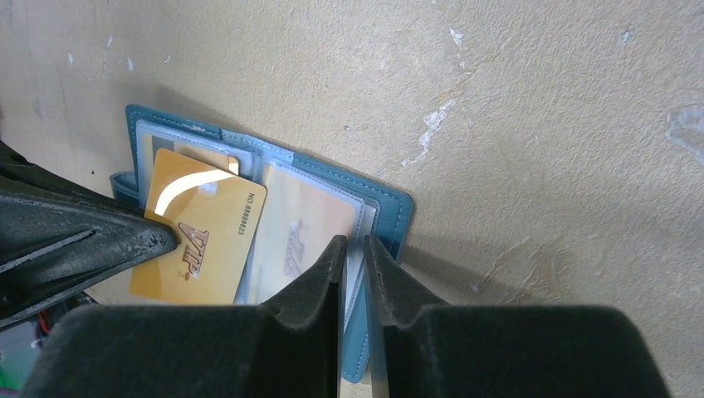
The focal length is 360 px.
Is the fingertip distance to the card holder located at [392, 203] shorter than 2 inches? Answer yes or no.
Yes
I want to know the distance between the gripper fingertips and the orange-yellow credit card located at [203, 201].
I estimate 79 millimetres.
